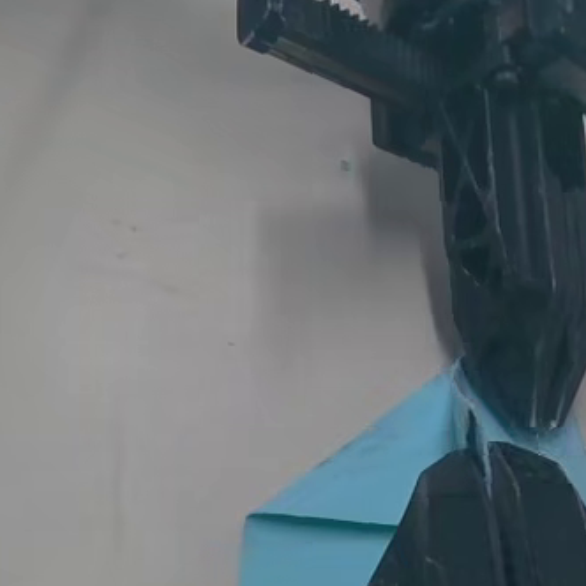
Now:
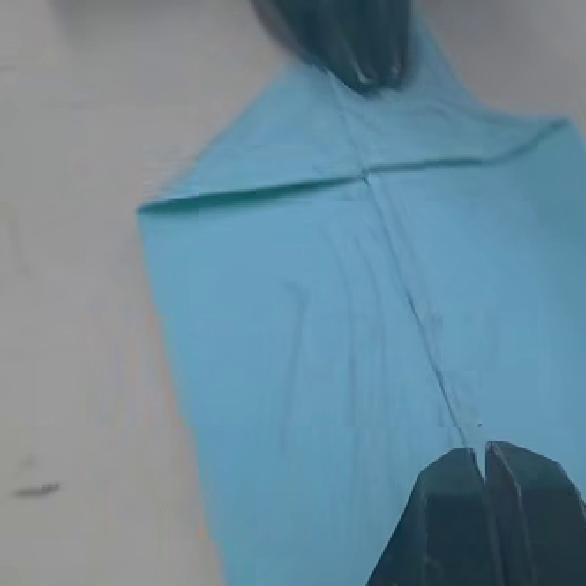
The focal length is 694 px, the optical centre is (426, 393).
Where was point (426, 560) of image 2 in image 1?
on the gripper
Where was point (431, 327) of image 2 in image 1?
out of view
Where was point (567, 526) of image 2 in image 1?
on the gripper
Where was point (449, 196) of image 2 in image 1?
hidden
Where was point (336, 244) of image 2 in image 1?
hidden
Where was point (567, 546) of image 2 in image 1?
on the gripper
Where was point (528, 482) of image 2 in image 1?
on the gripper
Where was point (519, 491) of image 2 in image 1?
on the gripper
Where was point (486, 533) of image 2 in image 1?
on the gripper
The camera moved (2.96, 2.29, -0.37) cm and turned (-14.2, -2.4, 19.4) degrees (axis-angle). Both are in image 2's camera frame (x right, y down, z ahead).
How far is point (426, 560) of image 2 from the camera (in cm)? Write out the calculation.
In image 1: it moves with the camera, so can't triangulate
Estimated depth: about 6.8 cm
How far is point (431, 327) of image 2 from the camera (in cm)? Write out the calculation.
In image 1: out of view, so can't triangulate
Estimated depth: about 11.8 cm
